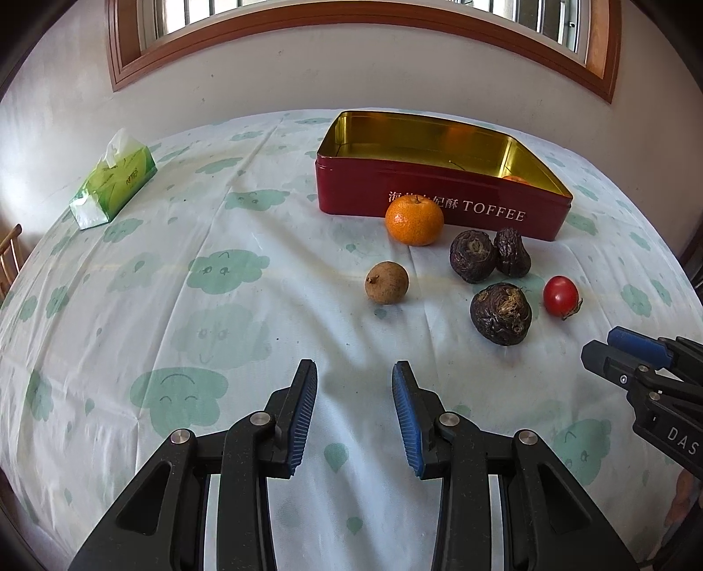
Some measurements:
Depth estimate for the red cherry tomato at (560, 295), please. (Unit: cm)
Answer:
Around 14cm.
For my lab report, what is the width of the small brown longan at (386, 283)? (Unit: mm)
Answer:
I'd estimate 26mm.
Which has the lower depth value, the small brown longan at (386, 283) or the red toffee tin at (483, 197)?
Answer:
It looks like the small brown longan is nearer.
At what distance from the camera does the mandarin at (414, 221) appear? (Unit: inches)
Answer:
The camera is 7in from the mandarin at (414, 221).
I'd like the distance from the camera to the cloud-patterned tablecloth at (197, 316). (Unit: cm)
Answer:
I'd say 15cm.
